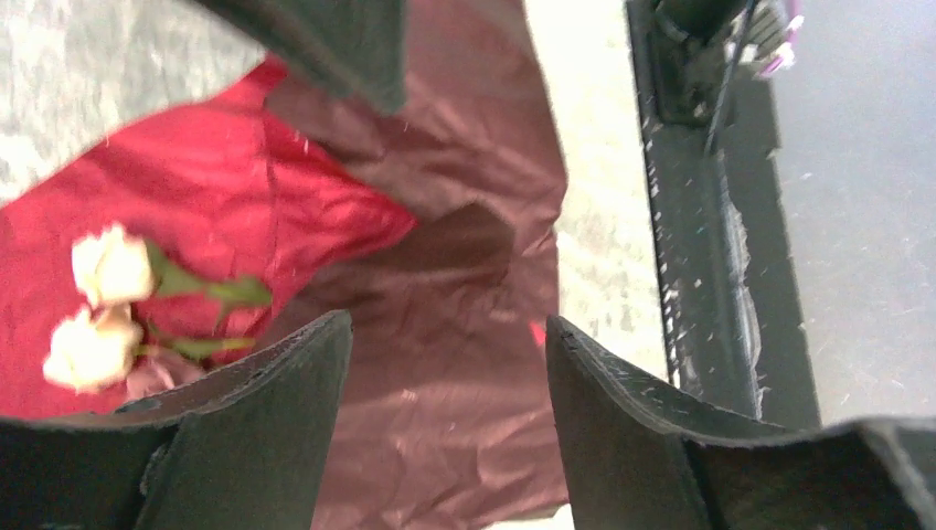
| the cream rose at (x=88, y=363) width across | 4 centimeters |
